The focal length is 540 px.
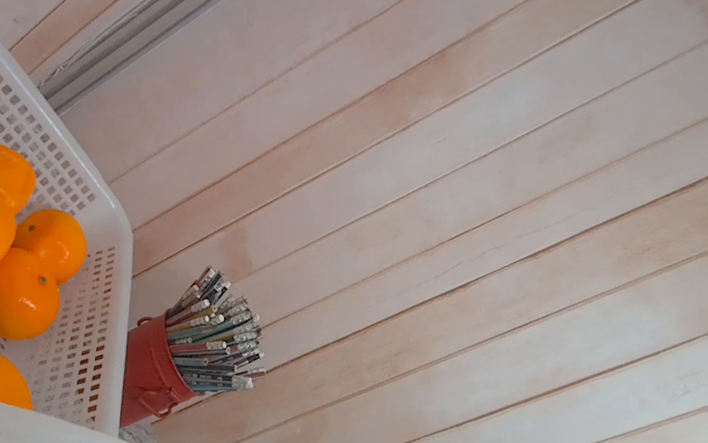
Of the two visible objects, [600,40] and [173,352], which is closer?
[173,352]

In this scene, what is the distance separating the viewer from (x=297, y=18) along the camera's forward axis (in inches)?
27.83

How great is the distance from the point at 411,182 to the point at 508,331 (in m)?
0.191

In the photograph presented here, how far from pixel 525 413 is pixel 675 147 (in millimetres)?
293

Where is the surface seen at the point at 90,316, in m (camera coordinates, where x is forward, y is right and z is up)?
(0.447, -0.236, -0.078)

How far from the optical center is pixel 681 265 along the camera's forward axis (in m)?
0.671

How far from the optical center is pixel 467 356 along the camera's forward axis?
0.666 m

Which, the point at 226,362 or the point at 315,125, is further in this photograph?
the point at 315,125

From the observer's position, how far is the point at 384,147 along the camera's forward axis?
69.1 centimetres

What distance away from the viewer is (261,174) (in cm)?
69.3

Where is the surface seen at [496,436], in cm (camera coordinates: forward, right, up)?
(65.5, 15.5, -23.2)

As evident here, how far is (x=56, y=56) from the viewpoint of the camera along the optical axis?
660 mm

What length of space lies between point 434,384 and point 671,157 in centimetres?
31.7

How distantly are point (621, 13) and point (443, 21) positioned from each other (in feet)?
0.554

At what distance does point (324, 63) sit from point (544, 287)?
34.5cm

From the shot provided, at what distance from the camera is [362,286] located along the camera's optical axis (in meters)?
0.676

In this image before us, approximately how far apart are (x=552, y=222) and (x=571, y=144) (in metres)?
0.078

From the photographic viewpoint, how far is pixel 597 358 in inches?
26.09

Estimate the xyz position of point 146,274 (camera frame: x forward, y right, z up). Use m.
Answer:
(0.689, -0.277, -0.064)

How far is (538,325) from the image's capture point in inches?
26.28
